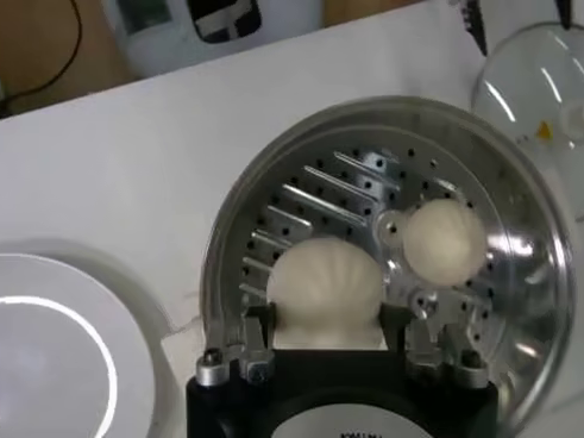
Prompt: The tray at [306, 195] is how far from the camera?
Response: 0.354 meters.

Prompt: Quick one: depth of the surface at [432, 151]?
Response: 0.368 meters.

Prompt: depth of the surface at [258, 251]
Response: 0.350 meters from the camera.

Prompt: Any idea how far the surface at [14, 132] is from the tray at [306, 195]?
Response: Looks like 0.363 meters.

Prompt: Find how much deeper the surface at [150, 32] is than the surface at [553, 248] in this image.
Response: Around 0.663 meters deeper.

